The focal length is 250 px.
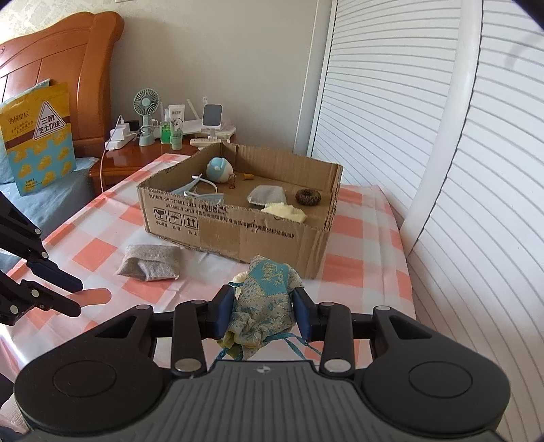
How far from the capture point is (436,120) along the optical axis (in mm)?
359

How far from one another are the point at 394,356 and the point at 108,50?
1.097 metres

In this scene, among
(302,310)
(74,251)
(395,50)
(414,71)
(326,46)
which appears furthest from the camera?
(326,46)

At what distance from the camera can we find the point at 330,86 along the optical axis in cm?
83.2

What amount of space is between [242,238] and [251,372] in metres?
0.247

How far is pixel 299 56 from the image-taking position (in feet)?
2.853

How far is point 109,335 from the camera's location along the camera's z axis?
67 mm

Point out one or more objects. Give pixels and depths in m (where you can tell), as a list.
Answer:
- blue plush toy [219, 169]: 0.438 m
- open cardboard box [238, 231]: 0.294 m
- nightstand [136, 160]: 0.710 m
- blue-green brocade sachet [269, 299]: 0.132 m
- grey pouch [267, 196]: 0.395 m
- brown ring [308, 196]

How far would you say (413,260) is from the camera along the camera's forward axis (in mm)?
404

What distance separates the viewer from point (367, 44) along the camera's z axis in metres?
0.543

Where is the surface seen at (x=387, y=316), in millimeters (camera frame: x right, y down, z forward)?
(45, 30, 82)

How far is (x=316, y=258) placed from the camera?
28.2 cm

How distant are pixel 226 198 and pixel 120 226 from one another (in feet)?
0.604

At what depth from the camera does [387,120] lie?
52.2cm

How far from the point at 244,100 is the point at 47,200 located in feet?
2.765

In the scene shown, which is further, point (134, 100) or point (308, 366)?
point (134, 100)

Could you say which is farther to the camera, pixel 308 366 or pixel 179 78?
pixel 179 78

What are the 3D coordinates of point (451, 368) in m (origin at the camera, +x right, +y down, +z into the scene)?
(0.047, 0.034, 0.044)
